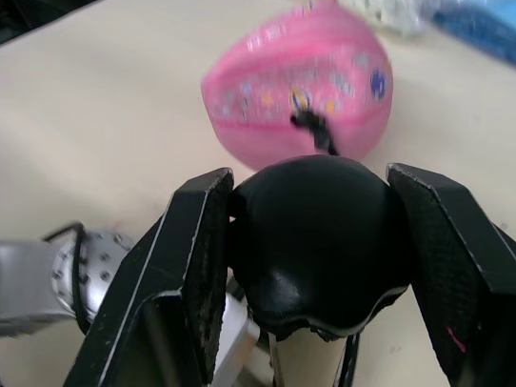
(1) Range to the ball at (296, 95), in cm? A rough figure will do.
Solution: 30 cm
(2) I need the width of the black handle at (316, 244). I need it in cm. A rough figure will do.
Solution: 4 cm
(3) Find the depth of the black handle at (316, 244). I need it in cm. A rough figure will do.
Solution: 8 cm
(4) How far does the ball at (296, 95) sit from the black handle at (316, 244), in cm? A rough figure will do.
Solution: 24 cm
